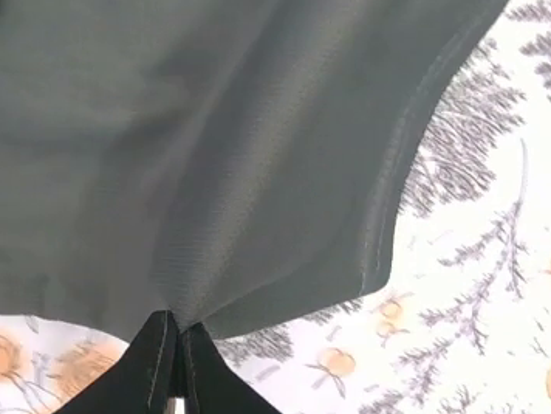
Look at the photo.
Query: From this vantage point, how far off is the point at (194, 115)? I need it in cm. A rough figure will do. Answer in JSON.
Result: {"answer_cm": 19}
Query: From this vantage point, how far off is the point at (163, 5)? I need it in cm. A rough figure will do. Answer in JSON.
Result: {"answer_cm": 18}
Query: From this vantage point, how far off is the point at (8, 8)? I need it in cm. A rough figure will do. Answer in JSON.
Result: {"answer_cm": 17}
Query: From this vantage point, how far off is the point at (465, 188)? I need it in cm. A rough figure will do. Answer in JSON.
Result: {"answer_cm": 22}
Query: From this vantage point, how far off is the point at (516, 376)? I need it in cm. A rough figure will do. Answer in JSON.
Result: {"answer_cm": 26}
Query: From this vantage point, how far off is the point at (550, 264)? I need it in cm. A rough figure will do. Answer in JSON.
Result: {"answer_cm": 24}
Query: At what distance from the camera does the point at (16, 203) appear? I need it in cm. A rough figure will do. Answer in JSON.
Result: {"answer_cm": 20}
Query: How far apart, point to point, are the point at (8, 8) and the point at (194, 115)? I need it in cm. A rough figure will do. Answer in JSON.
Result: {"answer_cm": 6}
